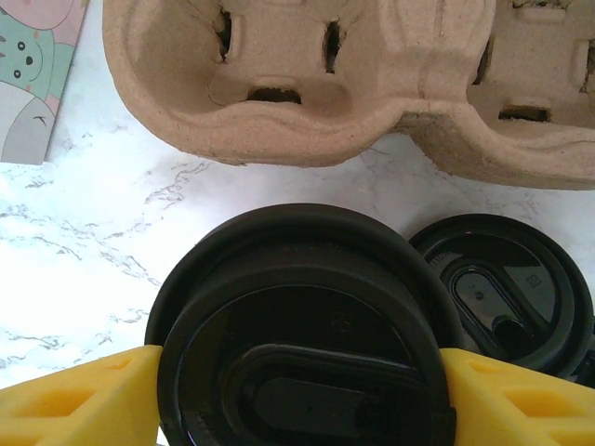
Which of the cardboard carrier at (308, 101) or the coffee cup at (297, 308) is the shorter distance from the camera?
The coffee cup is nearer the lens.
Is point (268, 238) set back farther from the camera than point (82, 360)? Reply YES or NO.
NO
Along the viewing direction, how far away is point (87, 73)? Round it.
Estimated at 20 centimeters.
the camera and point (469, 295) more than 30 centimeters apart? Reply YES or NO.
NO
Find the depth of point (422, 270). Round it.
About 10 centimeters from the camera.
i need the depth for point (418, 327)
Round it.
The depth is 8 centimeters.
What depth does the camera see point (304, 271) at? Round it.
The depth is 8 centimeters.
